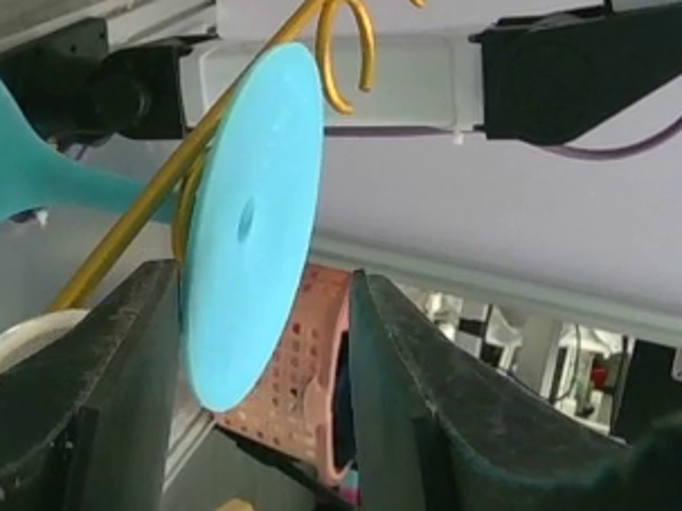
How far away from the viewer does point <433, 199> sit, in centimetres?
92.2 centimeters
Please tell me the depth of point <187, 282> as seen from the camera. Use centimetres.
14.8 centimeters
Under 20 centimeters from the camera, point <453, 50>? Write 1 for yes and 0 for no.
0
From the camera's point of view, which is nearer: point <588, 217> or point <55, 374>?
Point <55, 374>
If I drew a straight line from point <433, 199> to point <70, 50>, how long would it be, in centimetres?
41.8 centimeters
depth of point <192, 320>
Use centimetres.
14.8 centimeters
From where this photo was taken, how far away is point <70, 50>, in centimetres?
64.6 centimeters
